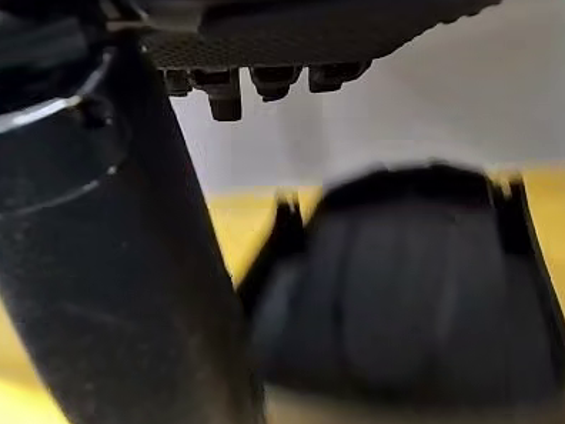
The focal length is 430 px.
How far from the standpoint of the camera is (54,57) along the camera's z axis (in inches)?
2.21

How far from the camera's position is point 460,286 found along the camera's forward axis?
7.76 inches

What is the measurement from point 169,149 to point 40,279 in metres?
0.03

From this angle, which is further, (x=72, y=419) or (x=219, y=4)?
(x=72, y=419)

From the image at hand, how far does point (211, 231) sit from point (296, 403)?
0.397 ft

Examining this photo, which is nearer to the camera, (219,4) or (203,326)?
(219,4)

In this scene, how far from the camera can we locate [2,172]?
5.7 centimetres

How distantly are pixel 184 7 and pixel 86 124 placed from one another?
22 mm

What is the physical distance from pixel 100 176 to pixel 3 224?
1.6 centimetres

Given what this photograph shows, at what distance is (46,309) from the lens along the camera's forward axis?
6.6cm

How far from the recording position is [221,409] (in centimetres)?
8.6

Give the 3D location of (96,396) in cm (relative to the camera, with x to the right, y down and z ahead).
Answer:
(-3.2, 3.2, 7.4)

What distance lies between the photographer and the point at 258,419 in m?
0.10

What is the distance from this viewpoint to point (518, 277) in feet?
0.62

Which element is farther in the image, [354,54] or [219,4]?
[354,54]

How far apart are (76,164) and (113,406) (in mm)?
44

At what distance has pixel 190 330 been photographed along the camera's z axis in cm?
7.7

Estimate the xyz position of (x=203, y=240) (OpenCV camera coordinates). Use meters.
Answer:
(-0.015, 0.005, 0.079)

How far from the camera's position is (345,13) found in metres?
0.06

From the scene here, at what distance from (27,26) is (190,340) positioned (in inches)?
2.24

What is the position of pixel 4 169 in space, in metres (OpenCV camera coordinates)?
(-0.039, -0.006, 0.057)
